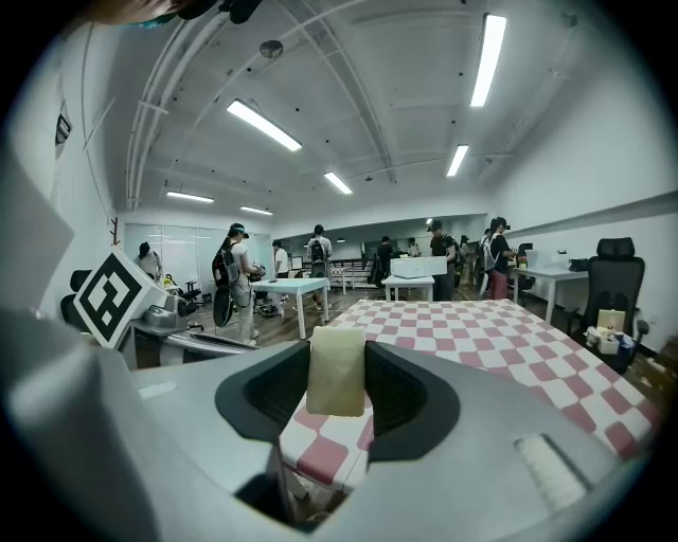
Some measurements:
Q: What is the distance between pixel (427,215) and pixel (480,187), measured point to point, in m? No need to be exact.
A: Approx. 1.86 m
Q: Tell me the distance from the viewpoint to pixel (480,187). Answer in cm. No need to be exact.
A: Approx. 349 cm
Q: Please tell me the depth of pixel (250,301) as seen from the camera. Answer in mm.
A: Approx. 1997 mm
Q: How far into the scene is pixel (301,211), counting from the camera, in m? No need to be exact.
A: Approx. 5.81 m
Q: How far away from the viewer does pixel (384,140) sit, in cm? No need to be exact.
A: Approx. 275 cm
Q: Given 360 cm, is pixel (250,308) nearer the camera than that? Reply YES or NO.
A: YES
